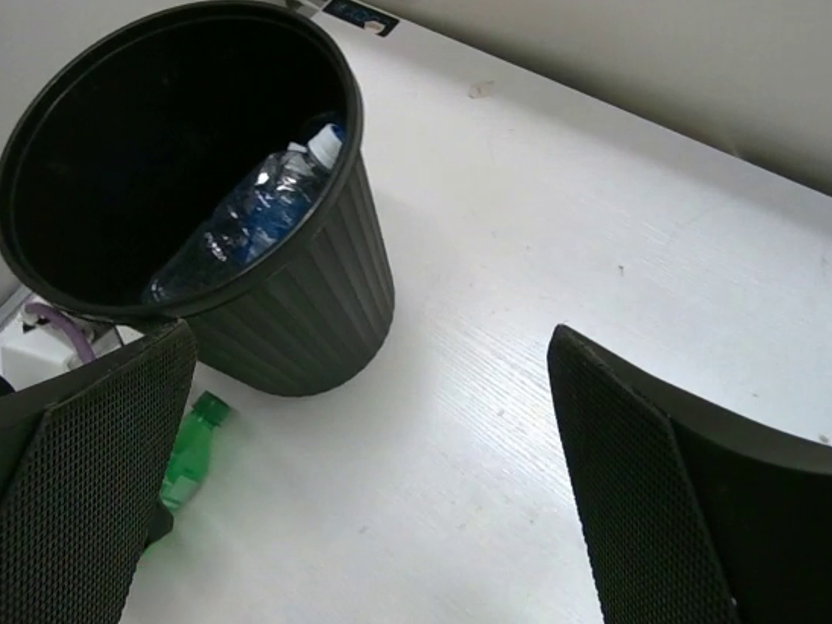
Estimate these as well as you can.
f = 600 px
The blue label at x=249, y=214 sits twenty-nine centimetres from the gripper's fingertips.
